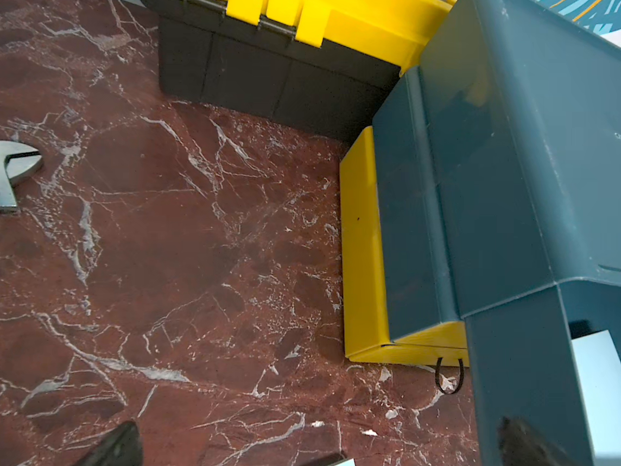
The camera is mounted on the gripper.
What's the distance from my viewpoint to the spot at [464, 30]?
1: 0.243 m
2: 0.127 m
1
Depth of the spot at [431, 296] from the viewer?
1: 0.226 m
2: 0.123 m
1
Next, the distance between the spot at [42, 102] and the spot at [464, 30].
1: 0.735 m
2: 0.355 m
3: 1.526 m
2
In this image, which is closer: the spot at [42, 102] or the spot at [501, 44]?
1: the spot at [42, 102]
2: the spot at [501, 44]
2
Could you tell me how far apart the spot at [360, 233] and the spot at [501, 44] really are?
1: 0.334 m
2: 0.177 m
2
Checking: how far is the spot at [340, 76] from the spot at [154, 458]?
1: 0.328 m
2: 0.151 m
1
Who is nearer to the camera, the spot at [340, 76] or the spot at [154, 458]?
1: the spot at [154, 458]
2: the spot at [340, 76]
1
